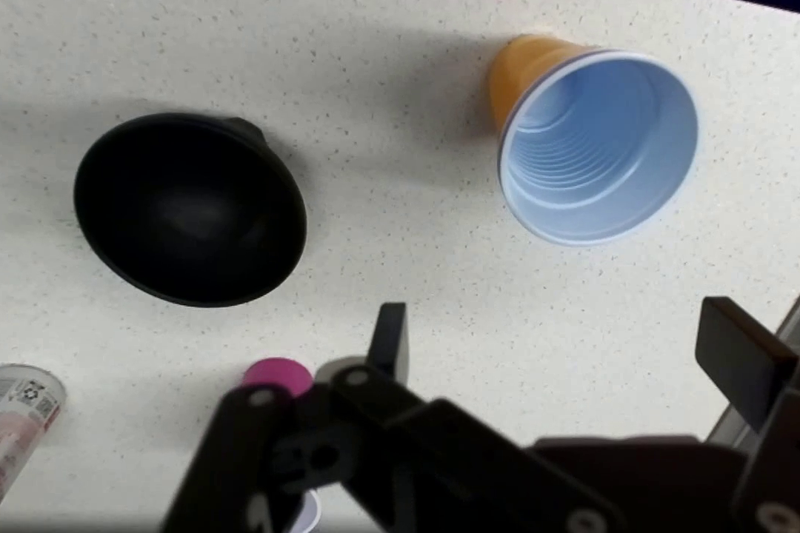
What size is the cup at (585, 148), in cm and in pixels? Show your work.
Physical size: about 9.2 cm
Endpoints: (568, 245), (603, 49)
Apparent size = sqrt((603 - 568)^2 + (245 - 49)^2) = 199 px
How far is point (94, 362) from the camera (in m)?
0.429
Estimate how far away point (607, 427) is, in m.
0.542
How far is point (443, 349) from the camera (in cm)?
46.2
